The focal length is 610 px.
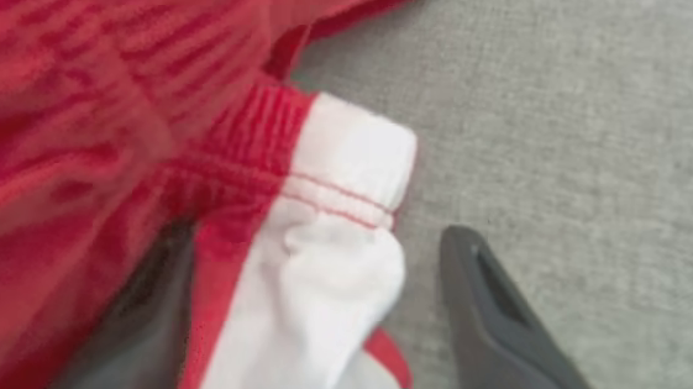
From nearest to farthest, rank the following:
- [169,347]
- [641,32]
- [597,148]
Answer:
1. [169,347]
2. [597,148]
3. [641,32]

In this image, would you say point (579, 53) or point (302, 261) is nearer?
point (302, 261)

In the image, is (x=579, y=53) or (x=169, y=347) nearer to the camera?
(x=169, y=347)

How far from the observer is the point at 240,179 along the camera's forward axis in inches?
4.06

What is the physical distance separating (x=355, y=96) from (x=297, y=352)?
0.061 metres

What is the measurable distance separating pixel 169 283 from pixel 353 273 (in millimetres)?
29

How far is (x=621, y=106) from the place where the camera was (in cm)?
12.7

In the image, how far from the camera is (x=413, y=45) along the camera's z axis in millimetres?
140

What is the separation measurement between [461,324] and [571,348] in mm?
21

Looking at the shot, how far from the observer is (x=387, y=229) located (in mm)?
106

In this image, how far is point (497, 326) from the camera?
0.082m

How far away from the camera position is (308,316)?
9.2 cm

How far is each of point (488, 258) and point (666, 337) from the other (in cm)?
3.2

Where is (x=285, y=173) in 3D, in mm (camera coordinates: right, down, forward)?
(-11, -4, 104)

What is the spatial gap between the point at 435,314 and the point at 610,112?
0.060m

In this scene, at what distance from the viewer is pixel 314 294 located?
0.094 metres

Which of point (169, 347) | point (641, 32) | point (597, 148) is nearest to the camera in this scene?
point (169, 347)

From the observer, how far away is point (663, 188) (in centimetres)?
11.4

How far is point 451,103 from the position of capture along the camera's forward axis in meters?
0.129

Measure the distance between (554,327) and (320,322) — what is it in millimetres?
38

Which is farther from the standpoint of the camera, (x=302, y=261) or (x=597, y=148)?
(x=597, y=148)

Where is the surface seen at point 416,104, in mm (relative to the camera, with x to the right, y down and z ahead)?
(15, -19, 128)

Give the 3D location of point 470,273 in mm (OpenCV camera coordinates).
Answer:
(19, 12, 92)
